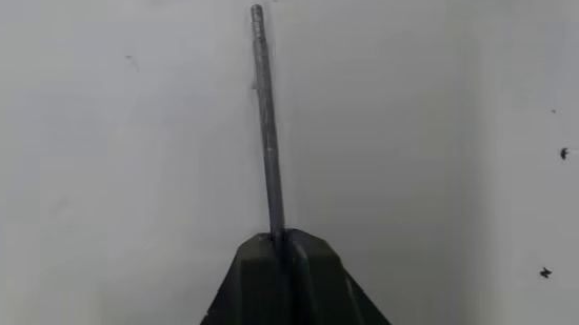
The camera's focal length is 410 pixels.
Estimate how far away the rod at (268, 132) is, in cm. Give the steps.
True span ≈ 5.8 cm
Edges: (255, 4), (280, 249)
Span in the image = √((280 − 255)² + (249 − 4)²) = 246 px
Distance from the camera = focal length × true span ÷ span in the image = 410 × 5.8 ÷ 246 = 9.7 cm
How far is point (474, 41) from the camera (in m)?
0.102
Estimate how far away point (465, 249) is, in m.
0.108
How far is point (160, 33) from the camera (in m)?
0.099
